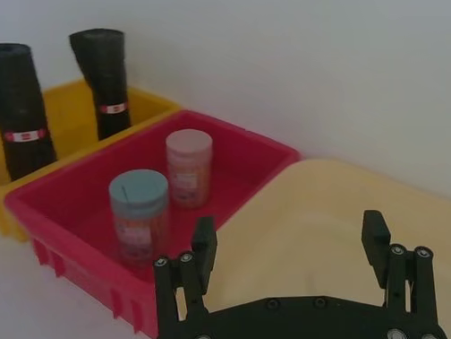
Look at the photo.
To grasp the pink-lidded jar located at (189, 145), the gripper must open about 1.7 in.
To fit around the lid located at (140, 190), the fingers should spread 1.9 in.
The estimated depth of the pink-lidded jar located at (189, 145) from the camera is 14.7 in.
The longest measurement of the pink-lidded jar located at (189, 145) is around 3.5 in.
